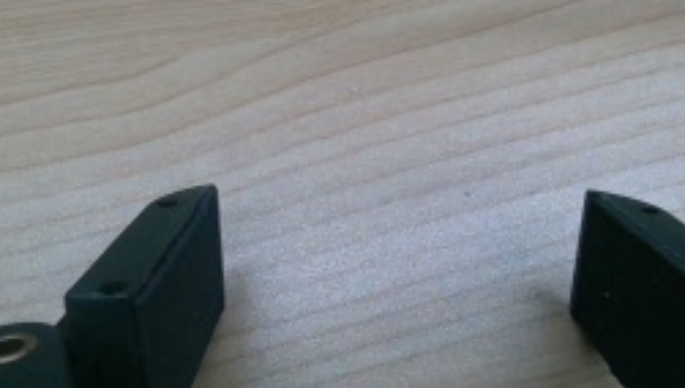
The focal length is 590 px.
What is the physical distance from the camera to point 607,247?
0.080 metres

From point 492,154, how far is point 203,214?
0.219 ft

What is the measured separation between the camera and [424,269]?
4.45 inches

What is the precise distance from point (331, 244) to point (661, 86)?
0.085m

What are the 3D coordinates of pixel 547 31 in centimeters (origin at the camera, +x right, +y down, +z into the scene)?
(5.0, -3.9, 14.3)

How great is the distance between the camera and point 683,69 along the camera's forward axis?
0.137 metres

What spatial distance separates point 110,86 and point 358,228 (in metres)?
0.066

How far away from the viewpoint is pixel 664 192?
121 millimetres

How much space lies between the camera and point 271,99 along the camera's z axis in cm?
13.2

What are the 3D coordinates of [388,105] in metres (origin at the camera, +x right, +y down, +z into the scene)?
(0.010, -0.020, 0.132)

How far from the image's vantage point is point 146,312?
0.065 m

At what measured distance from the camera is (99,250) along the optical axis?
0.374 ft

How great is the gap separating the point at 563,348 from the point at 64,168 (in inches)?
4.11

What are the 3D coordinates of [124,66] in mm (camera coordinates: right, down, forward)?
(-50, -29, 136)

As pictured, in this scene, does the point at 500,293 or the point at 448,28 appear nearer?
the point at 500,293

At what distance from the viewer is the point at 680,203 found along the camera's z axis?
0.394 ft

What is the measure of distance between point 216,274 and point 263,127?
0.147 feet

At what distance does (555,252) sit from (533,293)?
0.033ft

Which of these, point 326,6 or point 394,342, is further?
point 326,6

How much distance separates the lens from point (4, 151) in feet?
0.409
